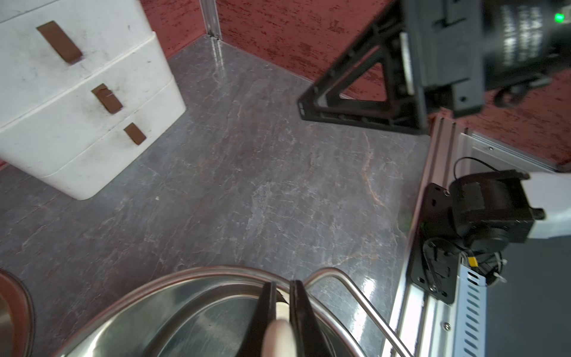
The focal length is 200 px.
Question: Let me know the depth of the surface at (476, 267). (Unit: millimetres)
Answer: 348 millimetres

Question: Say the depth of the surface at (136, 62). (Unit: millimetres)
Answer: 330 millimetres

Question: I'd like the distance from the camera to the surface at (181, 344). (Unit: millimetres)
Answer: 268 millimetres

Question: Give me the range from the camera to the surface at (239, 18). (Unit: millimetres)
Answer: 618 millimetres

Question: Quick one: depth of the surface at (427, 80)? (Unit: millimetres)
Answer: 99 millimetres

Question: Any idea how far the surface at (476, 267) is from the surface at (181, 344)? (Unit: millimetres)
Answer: 484 millimetres

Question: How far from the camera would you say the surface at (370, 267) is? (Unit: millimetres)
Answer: 336 millimetres

